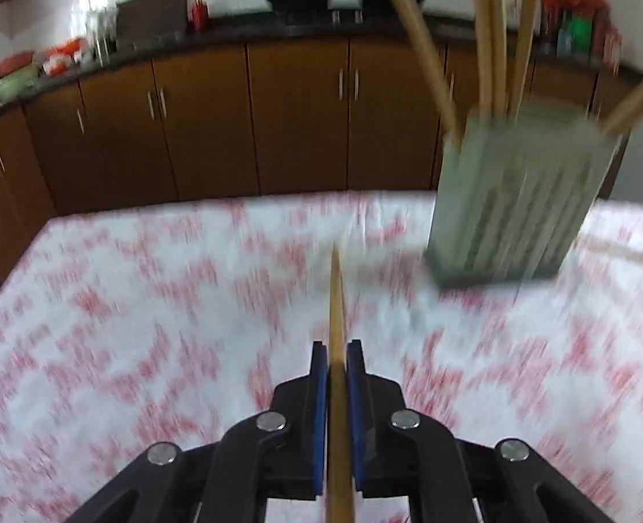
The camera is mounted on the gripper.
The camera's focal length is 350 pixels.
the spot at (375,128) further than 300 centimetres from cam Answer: No
